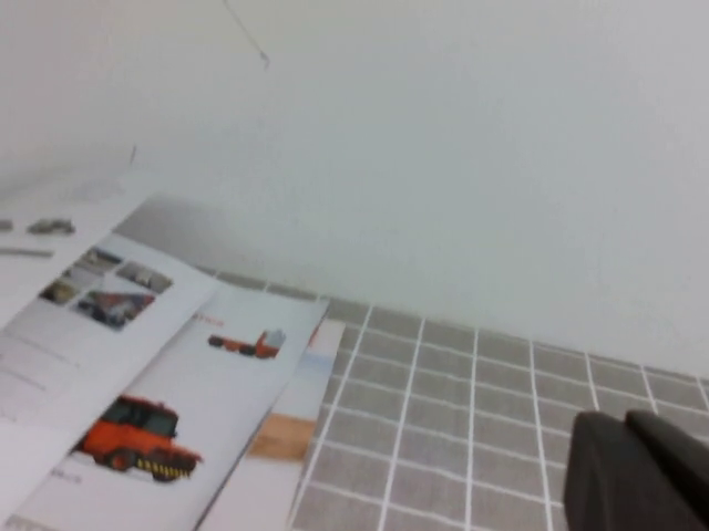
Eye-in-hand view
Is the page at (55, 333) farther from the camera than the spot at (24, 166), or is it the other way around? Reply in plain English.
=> The spot at (24, 166), I'd say.
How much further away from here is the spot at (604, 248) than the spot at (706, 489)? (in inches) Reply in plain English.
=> 17.9 in, approximately.
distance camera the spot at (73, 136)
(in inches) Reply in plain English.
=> 23.0 in.
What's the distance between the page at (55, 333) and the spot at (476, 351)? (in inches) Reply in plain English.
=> It comes to 12.8 in.
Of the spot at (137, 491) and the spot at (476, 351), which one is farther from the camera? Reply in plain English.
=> The spot at (476, 351) is the farther one.
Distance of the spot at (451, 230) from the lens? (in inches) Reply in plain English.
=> About 22.0 in.
